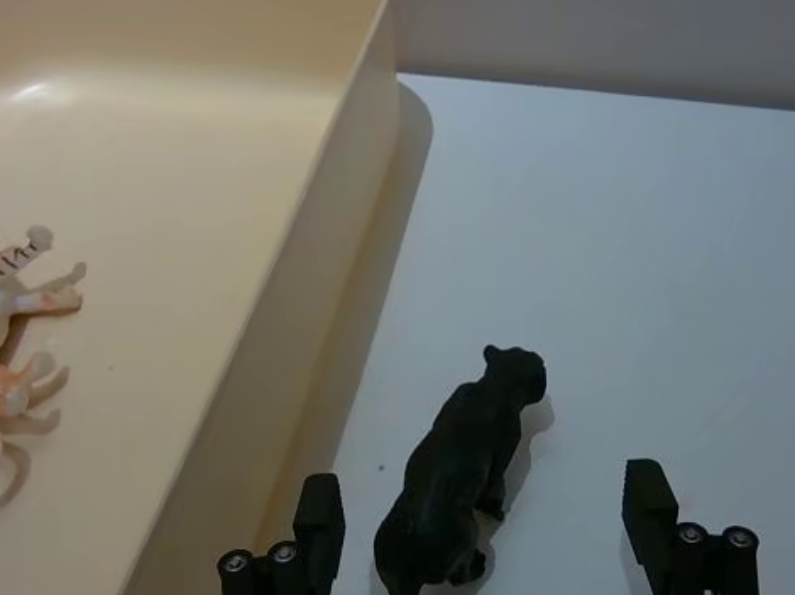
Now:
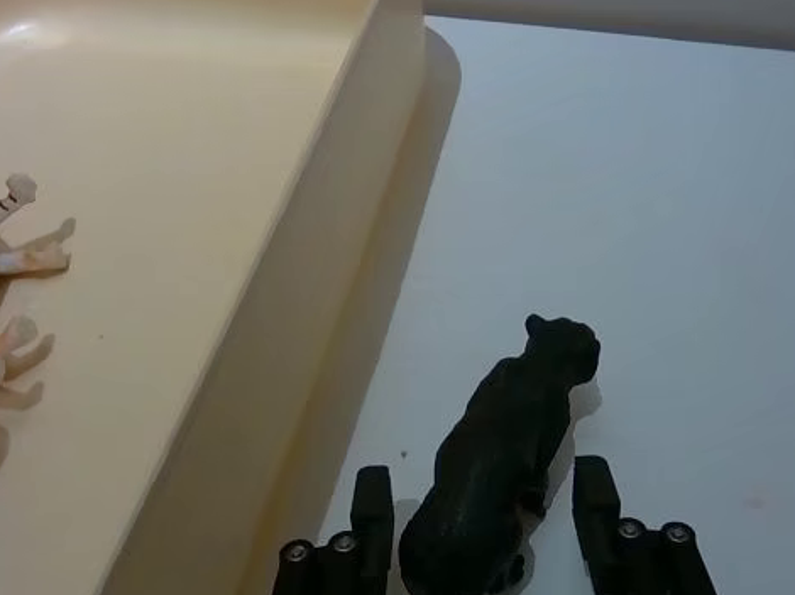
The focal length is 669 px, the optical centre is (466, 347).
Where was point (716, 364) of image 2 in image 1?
[657, 383]
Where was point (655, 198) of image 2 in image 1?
[605, 236]
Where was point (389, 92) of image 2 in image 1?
[366, 149]
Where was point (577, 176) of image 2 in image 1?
[537, 217]
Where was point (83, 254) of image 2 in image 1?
[94, 295]
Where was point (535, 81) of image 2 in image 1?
[500, 132]
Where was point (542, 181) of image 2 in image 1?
[505, 222]
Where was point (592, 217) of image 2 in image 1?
[550, 254]
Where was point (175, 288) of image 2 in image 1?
[177, 323]
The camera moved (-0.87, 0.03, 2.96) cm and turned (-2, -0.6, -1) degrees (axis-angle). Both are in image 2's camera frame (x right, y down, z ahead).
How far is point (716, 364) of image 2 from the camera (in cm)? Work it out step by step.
Same point in image 1: (657, 383)
Lens distortion: small
Corrected for the turn = (657, 383) rotated by (2, 0.6, 1) degrees = (664, 363)
Parallax in x = 664 − 716 = -52 px
Pixels from centre = 664 − 466 = 198 px
Depth = (focal length × move right − pixels from centre × move ahead) / parallax = (669 × (-0.87) − 198 × 2.96) / (-52) = (-582.03 − 586.08) / (-52) = -1168.11 / (-52) = 22.5 cm
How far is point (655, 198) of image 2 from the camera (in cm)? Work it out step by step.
Same point in image 1: (605, 236)
Lens distortion: small
Corrected for the turn = (605, 236) rotated by (2, 0.6, 1) degrees = (615, 214)
Parallax in x = 615 − 655 = -40 px
Pixels from centre = 615 − 466 = 149 px
Depth = (focal length × move right − pixels from centre × move ahead) / parallax = (669 × (-0.87) − 149 × 2.96) / (-40) = (-582.03 − 441.04) / (-40) = -1023.07 / (-40) = 25.6 cm
